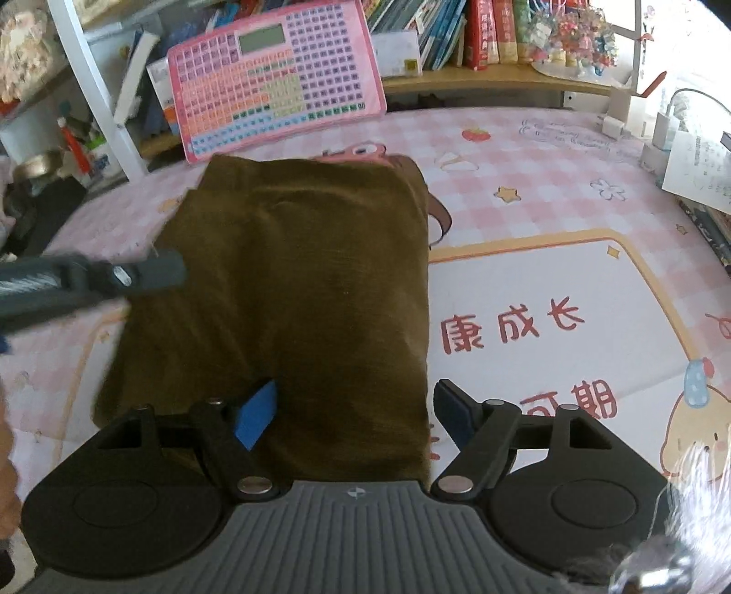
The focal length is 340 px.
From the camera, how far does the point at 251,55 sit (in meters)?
0.39

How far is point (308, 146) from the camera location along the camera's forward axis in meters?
0.41

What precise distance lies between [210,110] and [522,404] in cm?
52.4

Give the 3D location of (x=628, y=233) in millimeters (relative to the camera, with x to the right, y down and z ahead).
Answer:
(243, -62, 224)

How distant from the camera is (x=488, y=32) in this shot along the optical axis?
0.40 metres

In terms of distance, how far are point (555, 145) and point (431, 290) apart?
0.29m

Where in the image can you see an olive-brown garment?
[293,292]

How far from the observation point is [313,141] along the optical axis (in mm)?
413

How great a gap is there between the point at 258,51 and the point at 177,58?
0.448 ft

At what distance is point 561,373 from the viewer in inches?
6.65

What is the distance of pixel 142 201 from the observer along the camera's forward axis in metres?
0.42

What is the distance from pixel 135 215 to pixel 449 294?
429 millimetres

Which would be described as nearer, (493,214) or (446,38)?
(493,214)

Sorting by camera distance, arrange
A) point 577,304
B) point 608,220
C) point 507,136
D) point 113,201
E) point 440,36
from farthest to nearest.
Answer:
point 113,201
point 440,36
point 507,136
point 608,220
point 577,304

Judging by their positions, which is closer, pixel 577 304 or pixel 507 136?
pixel 577 304

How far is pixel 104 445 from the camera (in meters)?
0.06

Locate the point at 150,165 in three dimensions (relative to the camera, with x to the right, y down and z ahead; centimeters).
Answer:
(-38.3, -26.0, 52.0)

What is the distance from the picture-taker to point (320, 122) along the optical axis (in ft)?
1.43

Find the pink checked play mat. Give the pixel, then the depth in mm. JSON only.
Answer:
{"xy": [548, 192], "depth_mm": 273}
